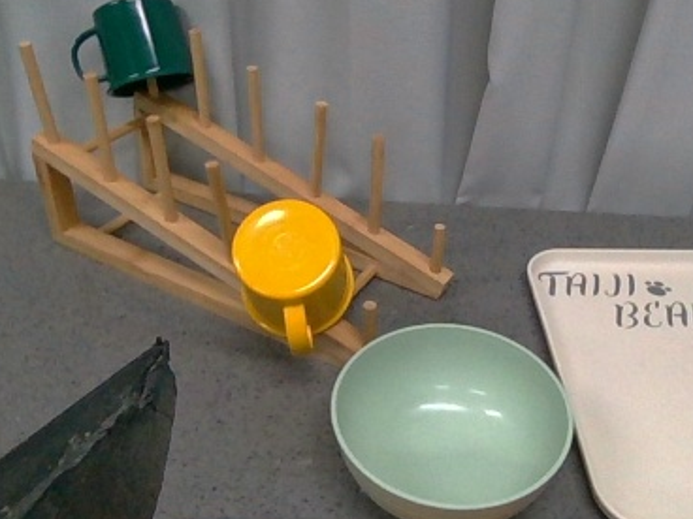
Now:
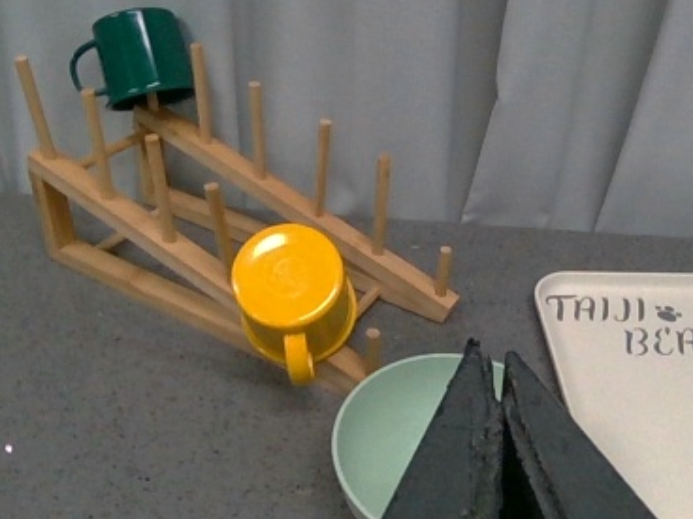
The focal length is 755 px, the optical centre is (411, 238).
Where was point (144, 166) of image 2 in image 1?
[145, 150]
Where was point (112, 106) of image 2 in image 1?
[113, 92]
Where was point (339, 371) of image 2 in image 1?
[337, 343]
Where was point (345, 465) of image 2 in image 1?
[344, 430]
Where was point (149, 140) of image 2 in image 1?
[150, 121]
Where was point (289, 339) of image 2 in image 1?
[288, 311]
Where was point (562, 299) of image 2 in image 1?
[554, 276]
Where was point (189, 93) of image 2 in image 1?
[188, 78]
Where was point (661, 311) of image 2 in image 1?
[651, 286]
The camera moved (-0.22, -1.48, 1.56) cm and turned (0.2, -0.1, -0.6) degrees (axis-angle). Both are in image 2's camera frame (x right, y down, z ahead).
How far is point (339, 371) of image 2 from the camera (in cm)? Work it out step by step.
Same point in image 1: (337, 343)
Lens distortion: small
Corrected for the turn = (337, 343) rotated by (-0.2, 0.1, 0.6) degrees = (337, 345)
Parallax in y = 345 - 371 = -26 px
Pixels from centre = 345 - 238 = 107 px
Depth = (focal length × move down - pixels from centre × move ahead) / parallax = (755 × (-1.48) - 107 × 1.56) / (-26) = (-1117.4 - 166.92) / (-26) = -1284.32 / (-26) = 49.4 cm
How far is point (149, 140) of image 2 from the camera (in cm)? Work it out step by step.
Same point in image 1: (150, 121)
Lens distortion: small
Corrected for the turn = (150, 121) rotated by (-0.2, 0.1, 0.6) degrees = (153, 121)
Parallax in y = 121 - 140 = -19 px
Pixels from centre = 121 - 238 = -117 px
Depth = (focal length × move down - pixels from centre × move ahead) / parallax = (755 × (-1.48) - (-117) × 1.56) / (-19) = (-1117.4 - (-182.52)) / (-19) = -934.88 / (-19) = 49.2 cm
